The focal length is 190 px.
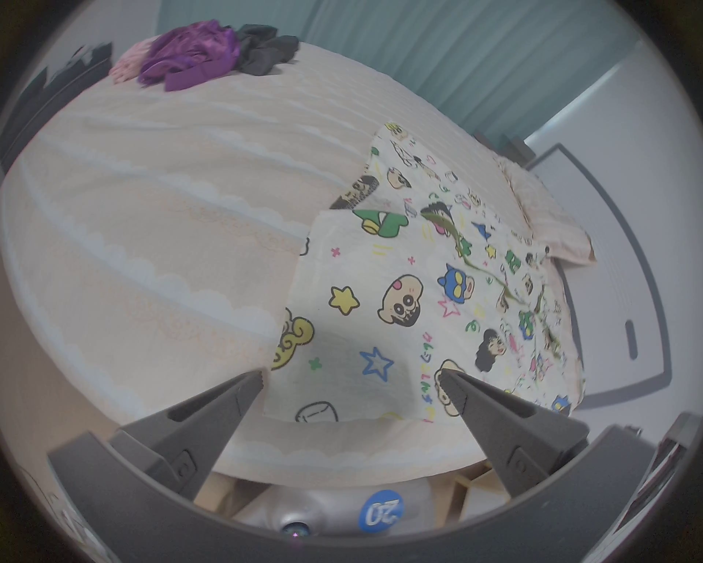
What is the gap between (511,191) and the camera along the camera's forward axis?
0.645 meters

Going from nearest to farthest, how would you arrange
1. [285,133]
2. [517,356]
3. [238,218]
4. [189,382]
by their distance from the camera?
[189,382] → [238,218] → [285,133] → [517,356]

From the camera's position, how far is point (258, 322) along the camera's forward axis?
0.106 metres

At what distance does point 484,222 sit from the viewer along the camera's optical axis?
0.983 ft

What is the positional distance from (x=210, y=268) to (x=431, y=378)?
0.582 feet

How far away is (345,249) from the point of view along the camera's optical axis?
0.462 feet

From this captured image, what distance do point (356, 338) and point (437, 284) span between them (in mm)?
95

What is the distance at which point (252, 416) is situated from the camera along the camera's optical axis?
86mm

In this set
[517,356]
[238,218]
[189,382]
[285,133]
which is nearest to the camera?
[189,382]

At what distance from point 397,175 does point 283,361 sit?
23.9 cm

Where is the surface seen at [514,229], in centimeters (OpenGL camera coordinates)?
(46.1, 14.6, -41.8)

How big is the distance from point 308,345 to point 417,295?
0.306 feet

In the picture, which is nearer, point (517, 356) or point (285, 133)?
point (285, 133)

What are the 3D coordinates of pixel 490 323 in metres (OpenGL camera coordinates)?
(0.168, -0.050, -0.191)

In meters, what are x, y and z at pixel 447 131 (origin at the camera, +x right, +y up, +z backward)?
(0.375, 0.577, -0.559)

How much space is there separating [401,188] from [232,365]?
0.785ft

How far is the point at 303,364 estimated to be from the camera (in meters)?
0.107

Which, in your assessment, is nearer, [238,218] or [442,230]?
[238,218]

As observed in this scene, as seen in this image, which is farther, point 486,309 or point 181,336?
point 486,309

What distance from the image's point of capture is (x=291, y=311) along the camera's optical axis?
0.112m

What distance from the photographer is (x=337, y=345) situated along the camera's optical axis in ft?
0.378

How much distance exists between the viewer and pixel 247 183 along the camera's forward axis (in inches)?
5.39

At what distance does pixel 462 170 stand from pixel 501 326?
393 millimetres
